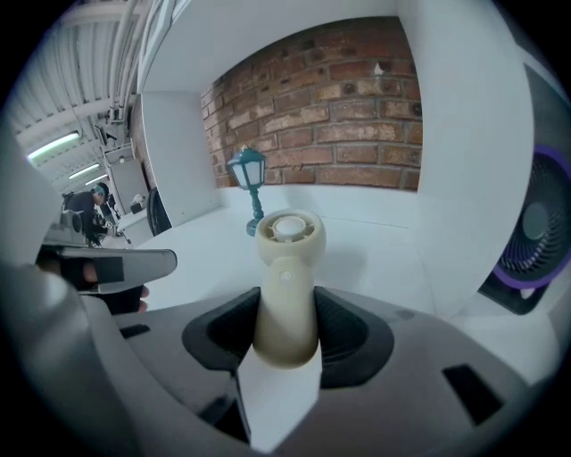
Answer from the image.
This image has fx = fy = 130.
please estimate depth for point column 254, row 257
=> It's roughly 24.5 centimetres from the lens.
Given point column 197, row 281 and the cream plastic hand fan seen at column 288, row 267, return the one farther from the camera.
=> It's point column 197, row 281.
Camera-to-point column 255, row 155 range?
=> Roughly 23.8 centimetres.
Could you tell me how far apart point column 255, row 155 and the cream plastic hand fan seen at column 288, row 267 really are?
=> ~22.3 centimetres
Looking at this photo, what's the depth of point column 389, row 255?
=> 19.8 centimetres.
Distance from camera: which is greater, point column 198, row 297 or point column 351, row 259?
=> Point column 351, row 259 is deeper.
